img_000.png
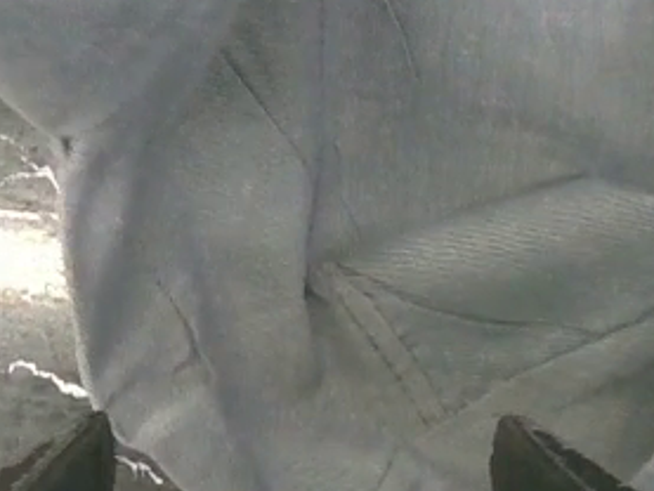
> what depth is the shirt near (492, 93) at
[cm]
Around 21.0 centimetres.
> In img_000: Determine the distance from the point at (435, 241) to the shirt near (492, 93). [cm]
Around 3.5 centimetres.
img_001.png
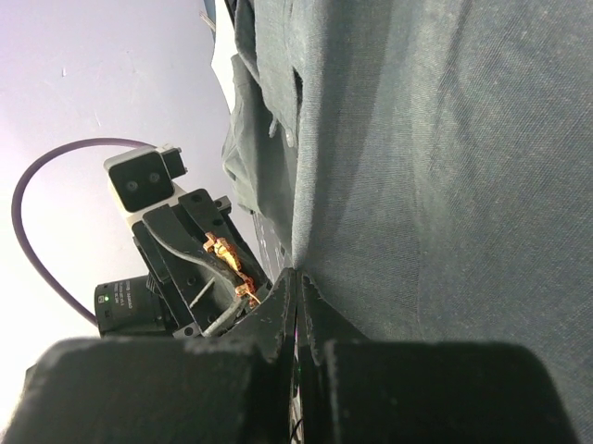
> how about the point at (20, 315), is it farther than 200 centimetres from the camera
Nope.
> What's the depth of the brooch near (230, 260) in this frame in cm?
Around 19.6 centimetres.
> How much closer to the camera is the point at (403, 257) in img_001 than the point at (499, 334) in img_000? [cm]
7.7 centimetres.
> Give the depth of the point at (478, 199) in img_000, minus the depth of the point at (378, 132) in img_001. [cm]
8.2 centimetres.
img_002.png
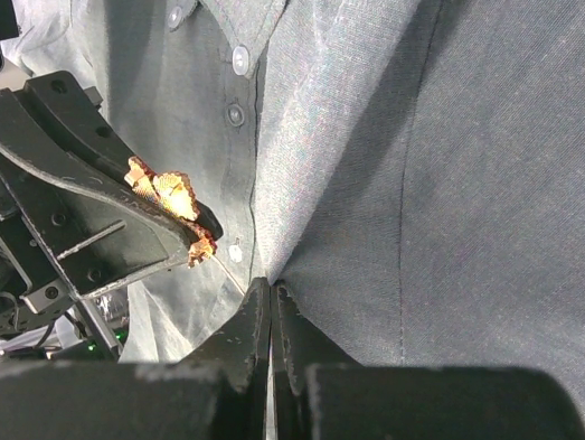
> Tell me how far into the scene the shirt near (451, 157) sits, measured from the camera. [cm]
Around 14.9 centimetres.
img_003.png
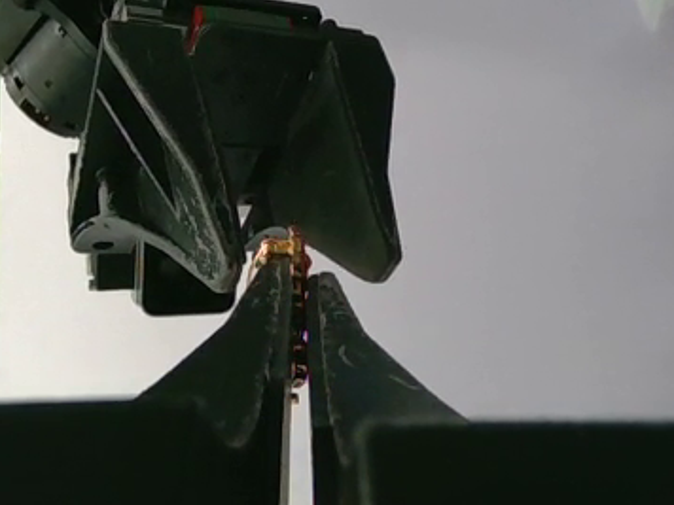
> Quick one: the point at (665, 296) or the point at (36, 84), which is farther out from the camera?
The point at (665, 296).
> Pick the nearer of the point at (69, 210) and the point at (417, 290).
The point at (69, 210).
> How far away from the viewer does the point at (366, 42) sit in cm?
Around 22.2 centimetres.
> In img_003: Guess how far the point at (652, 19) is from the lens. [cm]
Around 71.0 centimetres.
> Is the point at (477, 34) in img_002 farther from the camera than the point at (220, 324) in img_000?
Nope.
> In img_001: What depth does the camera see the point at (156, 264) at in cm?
Around 26.0 centimetres.
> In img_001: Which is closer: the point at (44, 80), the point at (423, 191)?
The point at (423, 191).
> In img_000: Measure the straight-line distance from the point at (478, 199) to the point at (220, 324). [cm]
Around 6.5 centimetres.
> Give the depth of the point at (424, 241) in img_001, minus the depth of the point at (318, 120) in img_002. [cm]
-3.2 centimetres.
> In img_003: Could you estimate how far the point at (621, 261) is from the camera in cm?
Around 71.4 centimetres.
